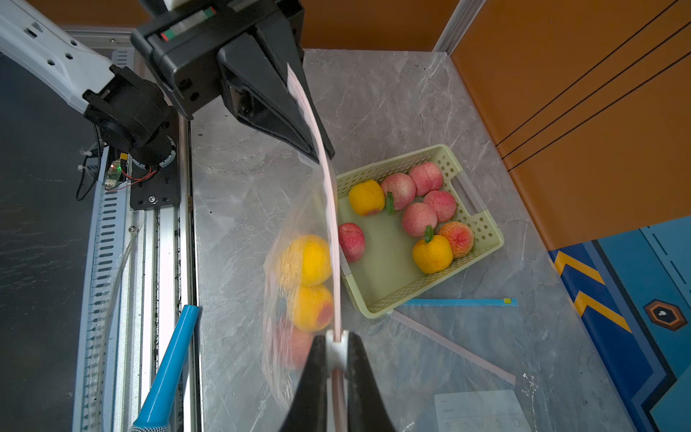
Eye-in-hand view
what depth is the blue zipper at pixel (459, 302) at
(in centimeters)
45.3
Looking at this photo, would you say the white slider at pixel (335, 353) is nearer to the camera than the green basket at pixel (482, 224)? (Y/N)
Y
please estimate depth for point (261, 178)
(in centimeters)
46.6
